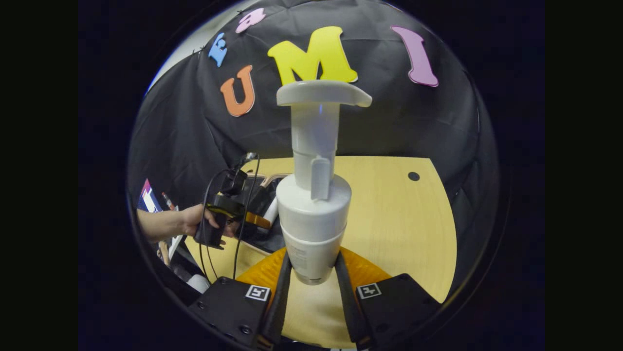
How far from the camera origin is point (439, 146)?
555 mm

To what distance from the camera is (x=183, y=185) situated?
92.9cm

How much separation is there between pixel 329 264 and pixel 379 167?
618mm

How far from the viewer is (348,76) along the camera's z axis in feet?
1.60

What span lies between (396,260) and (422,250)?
85 millimetres

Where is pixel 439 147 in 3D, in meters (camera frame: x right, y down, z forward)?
(0.647, -0.239, 0.560)

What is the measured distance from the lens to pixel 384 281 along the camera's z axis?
7.5 centimetres

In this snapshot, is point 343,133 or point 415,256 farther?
point 343,133

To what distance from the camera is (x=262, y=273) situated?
0.325 feet

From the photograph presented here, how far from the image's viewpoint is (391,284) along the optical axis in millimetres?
70

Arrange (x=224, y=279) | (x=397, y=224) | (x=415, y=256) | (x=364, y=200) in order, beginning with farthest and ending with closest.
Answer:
(x=364, y=200) → (x=397, y=224) → (x=415, y=256) → (x=224, y=279)

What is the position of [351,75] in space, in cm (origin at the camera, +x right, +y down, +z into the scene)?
(18.1, -53.5, 48.0)

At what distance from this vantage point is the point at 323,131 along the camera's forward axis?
6.5 cm

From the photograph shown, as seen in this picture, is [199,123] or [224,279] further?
[199,123]

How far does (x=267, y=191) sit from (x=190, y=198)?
34.93 inches

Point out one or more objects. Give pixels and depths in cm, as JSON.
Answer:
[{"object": "worktop", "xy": [390, 214], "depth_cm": 45.6}, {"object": "upright white pump bottle", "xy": [314, 195], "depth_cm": 7.7}]

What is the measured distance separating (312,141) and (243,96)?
0.94 m

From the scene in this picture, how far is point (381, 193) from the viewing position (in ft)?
1.74
